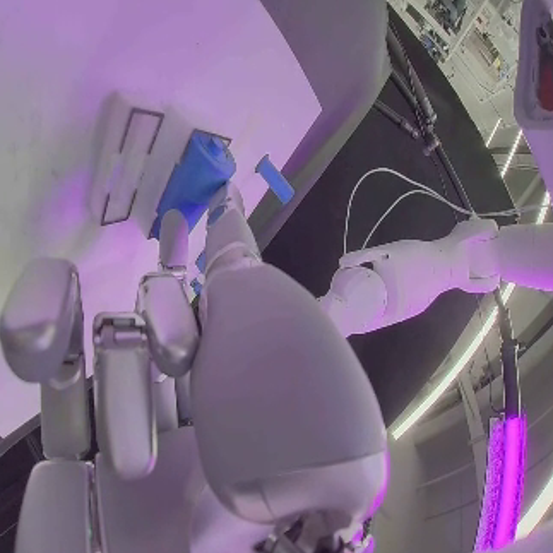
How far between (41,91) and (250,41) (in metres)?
0.112

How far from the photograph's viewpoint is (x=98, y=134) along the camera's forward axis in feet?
0.235

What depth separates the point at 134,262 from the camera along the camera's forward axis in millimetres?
165

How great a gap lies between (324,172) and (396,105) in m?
0.287

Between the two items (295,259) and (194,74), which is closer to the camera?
(194,74)

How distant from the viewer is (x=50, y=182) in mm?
63

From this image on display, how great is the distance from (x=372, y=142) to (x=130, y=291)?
69.9 centimetres

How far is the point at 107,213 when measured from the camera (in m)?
0.093

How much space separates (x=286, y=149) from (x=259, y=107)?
4.79 inches

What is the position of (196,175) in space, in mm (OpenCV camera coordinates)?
(-40, -42, 109)

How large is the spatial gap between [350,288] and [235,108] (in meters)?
0.281

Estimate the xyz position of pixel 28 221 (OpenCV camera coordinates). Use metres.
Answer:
(-0.107, -0.022, 0.061)

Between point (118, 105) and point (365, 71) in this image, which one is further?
point (365, 71)

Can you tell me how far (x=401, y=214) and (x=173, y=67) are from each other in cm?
74.5

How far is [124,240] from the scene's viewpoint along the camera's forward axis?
0.136 m

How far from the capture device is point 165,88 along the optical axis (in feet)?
0.286

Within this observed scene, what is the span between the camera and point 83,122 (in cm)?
6.2

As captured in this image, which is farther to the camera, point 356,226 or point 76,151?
point 356,226

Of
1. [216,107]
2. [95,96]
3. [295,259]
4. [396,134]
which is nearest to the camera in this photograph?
[95,96]

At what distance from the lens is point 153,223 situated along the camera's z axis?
0.126m

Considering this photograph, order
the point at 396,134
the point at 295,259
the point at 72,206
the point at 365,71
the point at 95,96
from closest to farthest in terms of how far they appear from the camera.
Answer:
the point at 95,96
the point at 72,206
the point at 365,71
the point at 396,134
the point at 295,259

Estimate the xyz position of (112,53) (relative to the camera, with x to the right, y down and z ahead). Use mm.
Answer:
(-55, -69, 55)

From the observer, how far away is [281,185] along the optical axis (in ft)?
0.729
